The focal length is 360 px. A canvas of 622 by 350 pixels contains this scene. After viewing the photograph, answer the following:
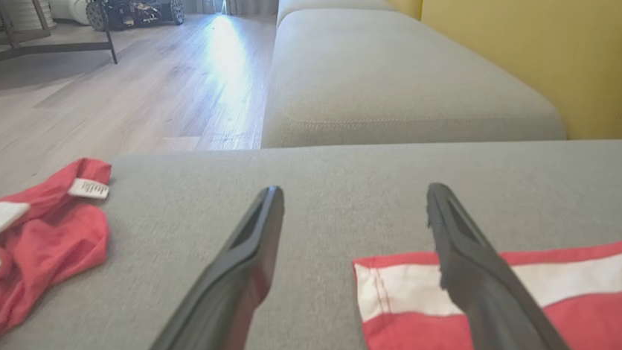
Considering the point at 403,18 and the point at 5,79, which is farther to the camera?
the point at 5,79

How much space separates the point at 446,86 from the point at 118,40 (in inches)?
100.76

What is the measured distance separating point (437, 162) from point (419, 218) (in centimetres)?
11.1

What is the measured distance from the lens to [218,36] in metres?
2.660

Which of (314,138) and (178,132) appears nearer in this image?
(314,138)

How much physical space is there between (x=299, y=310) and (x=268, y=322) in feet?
0.067

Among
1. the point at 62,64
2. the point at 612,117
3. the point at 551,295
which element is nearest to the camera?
the point at 551,295

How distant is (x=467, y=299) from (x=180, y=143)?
4.221 ft

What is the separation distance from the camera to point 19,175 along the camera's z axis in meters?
1.114

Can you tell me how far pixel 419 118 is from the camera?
60.4cm

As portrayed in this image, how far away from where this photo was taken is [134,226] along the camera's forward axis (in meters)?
0.326

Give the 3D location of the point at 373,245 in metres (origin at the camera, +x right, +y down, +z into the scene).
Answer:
(0.049, 0.055, 0.281)

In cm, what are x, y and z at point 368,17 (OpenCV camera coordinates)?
(20.1, -54.8, 123.4)

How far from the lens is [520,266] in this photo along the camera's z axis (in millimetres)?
233

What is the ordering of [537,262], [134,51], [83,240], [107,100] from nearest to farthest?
1. [537,262]
2. [83,240]
3. [107,100]
4. [134,51]

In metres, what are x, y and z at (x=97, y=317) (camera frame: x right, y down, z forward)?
(-0.136, 0.091, 0.247)

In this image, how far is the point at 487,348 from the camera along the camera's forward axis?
6.7 centimetres

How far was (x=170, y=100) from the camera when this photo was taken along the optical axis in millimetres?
1605

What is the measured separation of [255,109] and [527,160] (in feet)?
4.121

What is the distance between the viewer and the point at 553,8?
693 mm

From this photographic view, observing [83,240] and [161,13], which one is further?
[161,13]

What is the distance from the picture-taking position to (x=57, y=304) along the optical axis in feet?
0.854

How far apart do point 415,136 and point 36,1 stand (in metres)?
3.091
